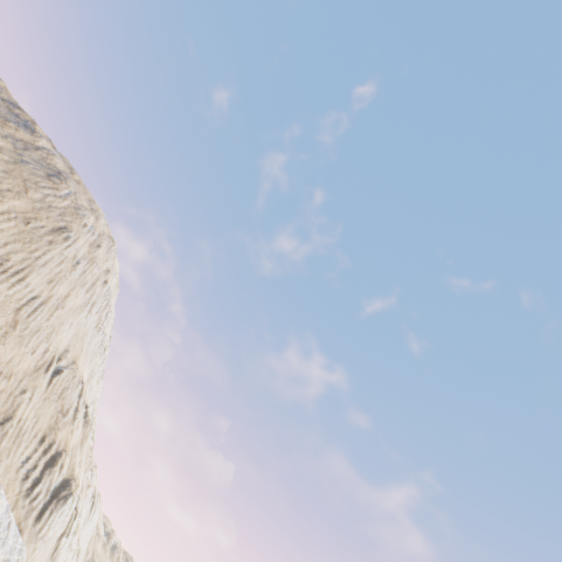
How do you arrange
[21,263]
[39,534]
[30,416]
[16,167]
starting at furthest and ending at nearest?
1. [16,167]
2. [21,263]
3. [30,416]
4. [39,534]

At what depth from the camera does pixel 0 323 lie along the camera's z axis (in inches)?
1500

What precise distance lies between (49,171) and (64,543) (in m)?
55.3

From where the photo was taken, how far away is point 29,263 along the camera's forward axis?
45.9 metres

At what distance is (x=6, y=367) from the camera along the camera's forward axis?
121 ft

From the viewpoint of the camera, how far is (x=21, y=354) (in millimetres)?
40530

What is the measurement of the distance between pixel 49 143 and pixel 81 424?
5575 centimetres

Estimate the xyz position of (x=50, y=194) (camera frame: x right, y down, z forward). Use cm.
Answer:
(-3783, -1352, 5782)

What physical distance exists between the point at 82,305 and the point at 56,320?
420 inches

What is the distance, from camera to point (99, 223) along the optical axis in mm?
76468

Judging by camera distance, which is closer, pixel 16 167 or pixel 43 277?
pixel 43 277

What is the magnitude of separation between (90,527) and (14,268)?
183 ft

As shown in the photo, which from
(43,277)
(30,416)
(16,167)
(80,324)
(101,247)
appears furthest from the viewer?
(101,247)

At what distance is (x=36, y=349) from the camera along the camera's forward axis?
43.8 meters

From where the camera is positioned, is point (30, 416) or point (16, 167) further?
point (16, 167)

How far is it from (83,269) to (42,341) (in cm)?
1963

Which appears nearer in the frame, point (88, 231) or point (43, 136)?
point (88, 231)

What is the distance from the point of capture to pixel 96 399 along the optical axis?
7056 centimetres

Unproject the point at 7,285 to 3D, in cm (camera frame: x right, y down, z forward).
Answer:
(-3186, 63, 4056)

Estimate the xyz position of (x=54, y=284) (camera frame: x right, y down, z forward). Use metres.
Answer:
(-33.17, 0.62, 50.96)

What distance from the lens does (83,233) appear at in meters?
64.5

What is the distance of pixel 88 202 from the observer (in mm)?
74987

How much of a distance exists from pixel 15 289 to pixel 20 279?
177 centimetres
